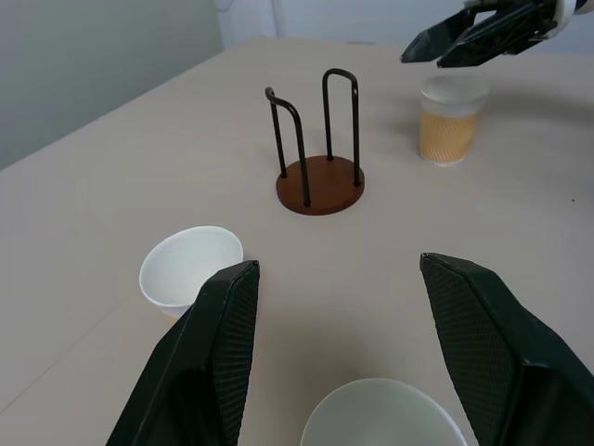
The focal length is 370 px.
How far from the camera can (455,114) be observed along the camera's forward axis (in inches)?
14.09

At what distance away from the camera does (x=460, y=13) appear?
317 mm

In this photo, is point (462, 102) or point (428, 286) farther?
point (462, 102)

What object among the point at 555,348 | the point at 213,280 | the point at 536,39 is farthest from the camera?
the point at 536,39

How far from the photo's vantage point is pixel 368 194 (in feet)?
1.294

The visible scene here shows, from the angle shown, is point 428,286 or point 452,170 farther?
point 452,170

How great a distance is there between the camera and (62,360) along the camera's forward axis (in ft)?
0.967

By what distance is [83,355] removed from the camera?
0.974 ft

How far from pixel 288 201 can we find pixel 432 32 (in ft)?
0.666

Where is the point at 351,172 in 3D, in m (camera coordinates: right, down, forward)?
(0.060, -0.058, 0.408)

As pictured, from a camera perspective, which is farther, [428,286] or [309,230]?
[309,230]

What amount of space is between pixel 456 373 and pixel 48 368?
0.327 m

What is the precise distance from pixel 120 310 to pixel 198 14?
821mm

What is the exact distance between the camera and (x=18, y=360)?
300 millimetres

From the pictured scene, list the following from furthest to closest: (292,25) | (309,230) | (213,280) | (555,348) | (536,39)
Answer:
(292,25) → (309,230) → (536,39) → (213,280) → (555,348)

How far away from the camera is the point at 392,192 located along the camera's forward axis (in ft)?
1.285

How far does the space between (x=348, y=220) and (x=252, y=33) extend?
729 mm

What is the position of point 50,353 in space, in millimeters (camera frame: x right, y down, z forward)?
(-206, 108, 301)

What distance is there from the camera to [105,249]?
1.253ft

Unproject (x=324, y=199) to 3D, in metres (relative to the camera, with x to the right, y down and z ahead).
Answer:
(0.028, -0.026, 0.380)

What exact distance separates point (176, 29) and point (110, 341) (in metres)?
0.809

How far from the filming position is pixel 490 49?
0.274 m
